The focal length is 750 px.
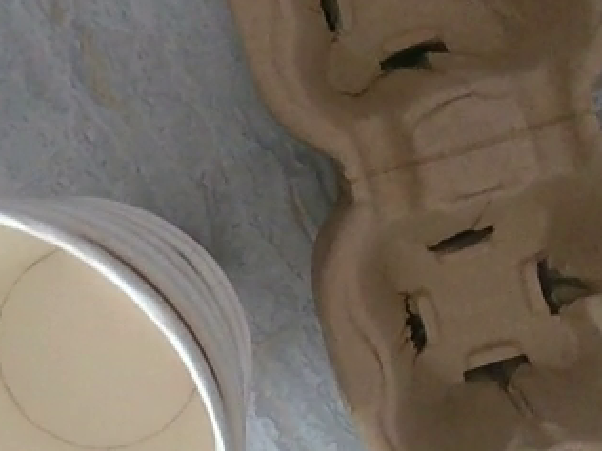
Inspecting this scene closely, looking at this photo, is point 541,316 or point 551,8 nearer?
point 551,8

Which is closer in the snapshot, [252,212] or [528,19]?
[528,19]

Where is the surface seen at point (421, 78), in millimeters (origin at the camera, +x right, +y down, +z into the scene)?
(35, -43, 230)

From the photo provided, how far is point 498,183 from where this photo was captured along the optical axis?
218 mm

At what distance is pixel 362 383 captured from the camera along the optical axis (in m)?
0.22

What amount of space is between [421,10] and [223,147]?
89 mm

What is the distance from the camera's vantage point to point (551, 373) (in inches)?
9.90

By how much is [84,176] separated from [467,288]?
0.15m

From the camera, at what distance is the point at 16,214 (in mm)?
105

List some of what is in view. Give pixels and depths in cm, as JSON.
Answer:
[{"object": "brown pulp cup carrier", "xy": [477, 164], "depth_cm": 21.6}]

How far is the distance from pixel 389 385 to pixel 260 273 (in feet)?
0.31

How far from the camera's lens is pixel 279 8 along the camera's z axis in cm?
21.0

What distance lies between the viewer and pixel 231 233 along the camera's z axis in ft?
0.98

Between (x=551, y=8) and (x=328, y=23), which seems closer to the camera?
(x=551, y=8)

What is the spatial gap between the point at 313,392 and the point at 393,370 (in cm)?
9.1

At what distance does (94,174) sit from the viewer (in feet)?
0.96

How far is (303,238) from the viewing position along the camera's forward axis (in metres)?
0.30

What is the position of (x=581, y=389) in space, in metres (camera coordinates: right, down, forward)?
(0.087, 0.052, 0.241)
